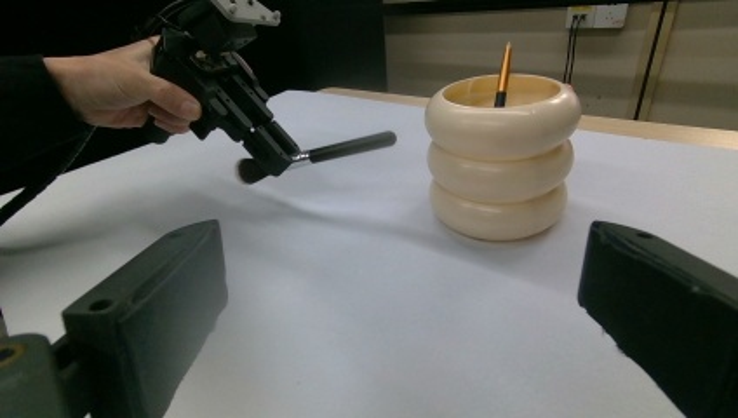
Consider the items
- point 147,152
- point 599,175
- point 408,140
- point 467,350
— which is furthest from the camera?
point 147,152

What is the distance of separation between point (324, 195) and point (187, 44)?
0.169 m

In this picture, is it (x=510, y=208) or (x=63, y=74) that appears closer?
(x=510, y=208)

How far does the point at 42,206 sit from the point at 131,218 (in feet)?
0.495

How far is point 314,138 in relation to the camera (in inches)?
19.83

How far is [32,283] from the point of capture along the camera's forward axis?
1.018ft

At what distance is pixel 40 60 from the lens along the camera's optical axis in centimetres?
28.8

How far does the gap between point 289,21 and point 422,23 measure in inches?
24.77

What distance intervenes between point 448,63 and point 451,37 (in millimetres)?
109

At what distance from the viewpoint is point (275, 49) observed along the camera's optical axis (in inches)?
51.30

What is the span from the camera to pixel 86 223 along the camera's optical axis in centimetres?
38.5

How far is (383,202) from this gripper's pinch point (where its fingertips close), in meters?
0.232

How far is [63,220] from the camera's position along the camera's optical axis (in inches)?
15.70

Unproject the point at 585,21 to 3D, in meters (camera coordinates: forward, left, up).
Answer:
(1.252, -0.726, 0.621)

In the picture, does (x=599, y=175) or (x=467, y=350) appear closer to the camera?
(x=467, y=350)

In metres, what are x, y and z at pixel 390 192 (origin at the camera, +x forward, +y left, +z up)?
(0.358, -0.021, 0.014)

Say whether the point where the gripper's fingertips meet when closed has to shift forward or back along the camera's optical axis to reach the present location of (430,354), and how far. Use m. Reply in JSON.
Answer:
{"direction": "forward", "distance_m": 0.093}

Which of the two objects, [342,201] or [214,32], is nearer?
[214,32]

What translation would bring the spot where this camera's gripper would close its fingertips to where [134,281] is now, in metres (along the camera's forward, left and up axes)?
(-0.050, 0.048, -0.006)

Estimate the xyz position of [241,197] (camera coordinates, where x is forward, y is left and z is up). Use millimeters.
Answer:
(388, 131, 10)

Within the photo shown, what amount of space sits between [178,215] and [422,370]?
291mm

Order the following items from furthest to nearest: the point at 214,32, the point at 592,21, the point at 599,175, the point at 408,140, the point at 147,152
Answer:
the point at 592,21, the point at 147,152, the point at 408,140, the point at 599,175, the point at 214,32

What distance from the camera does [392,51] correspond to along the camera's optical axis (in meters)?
1.805

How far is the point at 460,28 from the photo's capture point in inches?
61.06

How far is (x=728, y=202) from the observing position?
280mm

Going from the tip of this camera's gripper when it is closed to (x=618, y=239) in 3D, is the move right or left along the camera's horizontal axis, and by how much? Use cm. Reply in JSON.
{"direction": "right", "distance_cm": 4.1}

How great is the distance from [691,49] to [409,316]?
1450 mm
